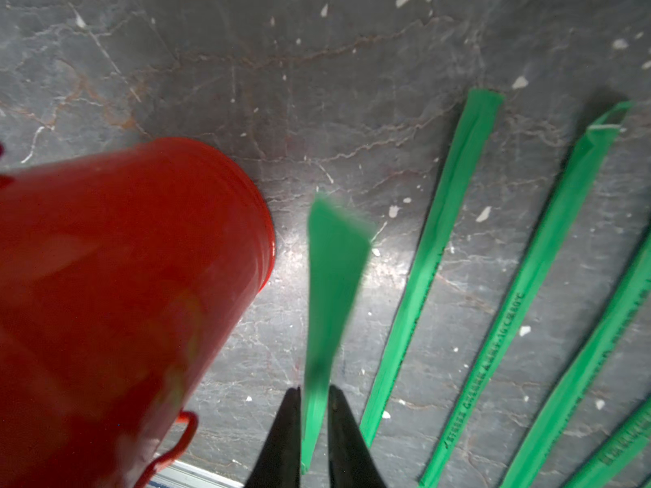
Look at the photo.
1. What's the camera depth reading for point column 462, row 214? In millimeters, please. Leave out the unit.
120
2. What's the camera depth reading for point column 384, row 402? In millimeters, please. Leave out the unit.
176
3. What's the camera depth reading for point column 616, row 337? In millimeters, please. Leave out the unit.
128
4. What's the camera depth reading for point column 586, row 117? In millimeters, please. Leave out the unit.
98
5. What's the camera depth reading for point column 502, row 326? In millimeters, please. Leave out the unit.
138
6. What's the camera depth reading for point column 468, row 157? In millimeters, please. Leave out the unit.
109
